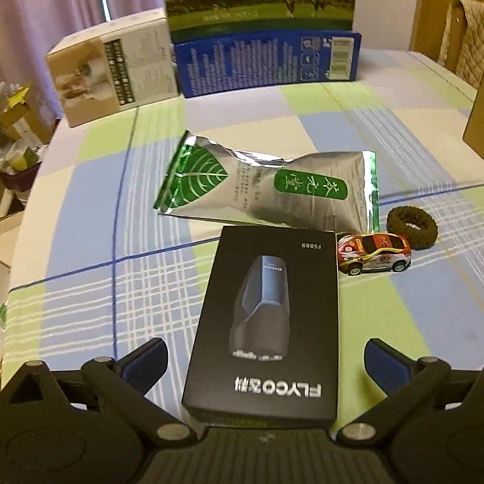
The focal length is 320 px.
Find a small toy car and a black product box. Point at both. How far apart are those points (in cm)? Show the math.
Small toy car: pixel (373, 251), depth ≈ 23.1 cm
Black product box: pixel (265, 358), depth ≈ 15.8 cm
Difference across the image ≈ 10.0 cm
Depth difference = 23.1 - 15.8 = 7.3 cm
Total distance = √(difference across the image² + depth difference²) = √(10.0² + 7.3²) = 12.4 cm
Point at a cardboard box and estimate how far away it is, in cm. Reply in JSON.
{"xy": [116, 65], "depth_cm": 33.9}
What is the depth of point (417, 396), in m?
0.073
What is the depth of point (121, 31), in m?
0.303
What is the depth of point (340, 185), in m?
0.252
